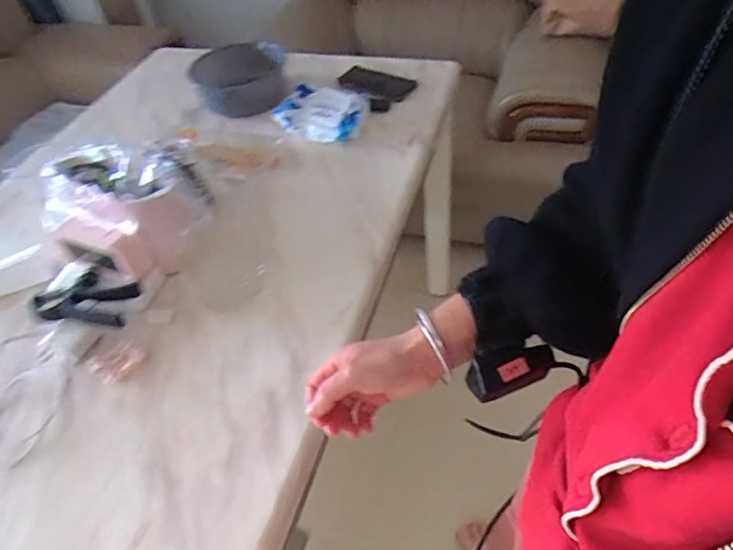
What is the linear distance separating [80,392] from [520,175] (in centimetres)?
157.8

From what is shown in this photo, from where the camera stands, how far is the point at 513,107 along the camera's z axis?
5.258ft

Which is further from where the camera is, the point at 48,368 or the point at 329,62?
the point at 329,62

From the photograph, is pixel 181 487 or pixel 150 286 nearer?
pixel 181 487

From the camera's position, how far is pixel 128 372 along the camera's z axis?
0.72 m

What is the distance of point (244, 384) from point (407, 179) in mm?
474

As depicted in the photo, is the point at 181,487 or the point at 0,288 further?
the point at 0,288

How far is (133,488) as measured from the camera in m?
0.62

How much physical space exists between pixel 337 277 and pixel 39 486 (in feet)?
1.49

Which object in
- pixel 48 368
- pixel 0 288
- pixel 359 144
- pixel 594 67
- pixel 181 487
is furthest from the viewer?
pixel 594 67

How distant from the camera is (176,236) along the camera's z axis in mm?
772

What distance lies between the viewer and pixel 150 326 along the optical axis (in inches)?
30.54

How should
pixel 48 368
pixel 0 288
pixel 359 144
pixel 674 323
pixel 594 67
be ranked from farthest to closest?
1. pixel 594 67
2. pixel 359 144
3. pixel 0 288
4. pixel 48 368
5. pixel 674 323

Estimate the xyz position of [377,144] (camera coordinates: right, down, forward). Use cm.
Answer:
(2.2, -25.7, 107.7)

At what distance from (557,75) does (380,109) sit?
2.555 ft

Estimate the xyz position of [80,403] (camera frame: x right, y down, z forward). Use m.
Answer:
(-0.365, 0.163, 0.697)

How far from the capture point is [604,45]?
165.1cm

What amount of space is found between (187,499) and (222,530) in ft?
0.17

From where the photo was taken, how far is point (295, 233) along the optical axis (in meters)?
0.88

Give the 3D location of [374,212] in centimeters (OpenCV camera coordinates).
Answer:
(1.3, -10.6, 92.6)

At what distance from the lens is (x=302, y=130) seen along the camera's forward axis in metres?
1.08

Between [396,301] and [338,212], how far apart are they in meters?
0.88

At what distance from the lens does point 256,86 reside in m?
1.18
